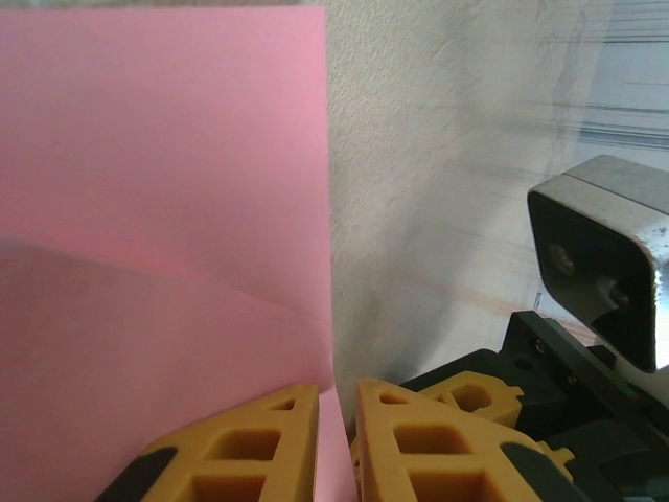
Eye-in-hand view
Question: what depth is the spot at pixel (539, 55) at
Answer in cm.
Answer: Depth: 21.5 cm.

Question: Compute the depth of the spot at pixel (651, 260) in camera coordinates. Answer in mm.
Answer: Approximately 83 mm.

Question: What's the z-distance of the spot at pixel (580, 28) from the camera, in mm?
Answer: The spot at pixel (580, 28) sits about 297 mm away.

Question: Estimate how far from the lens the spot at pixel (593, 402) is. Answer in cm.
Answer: About 11.8 cm from the camera.

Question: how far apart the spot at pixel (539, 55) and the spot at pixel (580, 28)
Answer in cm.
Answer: My estimate is 12.6 cm.

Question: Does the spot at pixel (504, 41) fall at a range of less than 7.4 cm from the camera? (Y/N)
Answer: N

